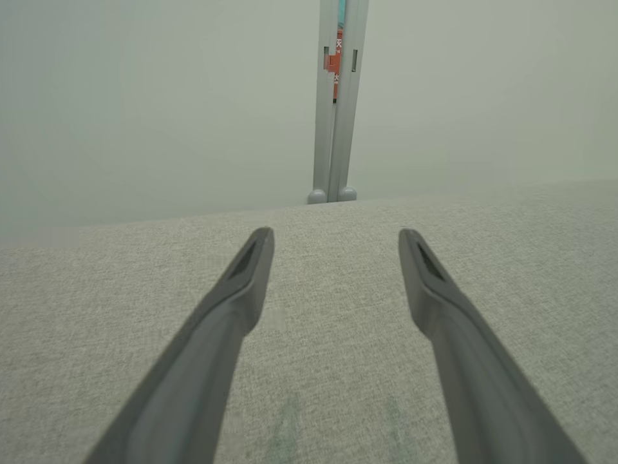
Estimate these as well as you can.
Input: depth from camera for the spot at <189, 20>
Reply in plain English.
Output: In this image, the depth of the spot at <189, 20> is roughly 45.0 cm.
Input: What's the depth to the spot at <375, 69>? Reply in plain English.
Output: The picture puts the spot at <375, 69> at a depth of 54.4 cm.
Input: Which is closer to the camera if you compare the spot at <287, 110> and the spot at <32, 334>? Reply in plain English.
Output: Comparing the spot at <287, 110> and the spot at <32, 334>, the smaller distance from the camera belongs to the spot at <32, 334>.
Input: What's the depth of the spot at <187, 132> in this frame? Reply in plain English.
Output: The spot at <187, 132> has a depth from the camera of 53.4 cm.
Input: i need the depth for the spot at <550, 234>
Reply in plain English.
Output: The z-distance from the camera to the spot at <550, 234> is 28.7 cm.
Input: How much is the distance from the spot at <349, 164> to the spot at <550, 234>? Reply in plain English.
Output: The 3D distance between the spot at <349, 164> and the spot at <550, 234> comes to 40.8 cm.
Input: How far away from the viewer does the spot at <349, 164> sit? Reply in plain English.
Output: Along the camera's viewing axis, the spot at <349, 164> is 63.8 cm out.
Input: If you measured straight from the spot at <32, 334> to the spot at <187, 132> with a ruler, what would you get? Reply in plain English.
Output: distance from the spot at <32, 334> to the spot at <187, 132> is roughly 42.2 cm
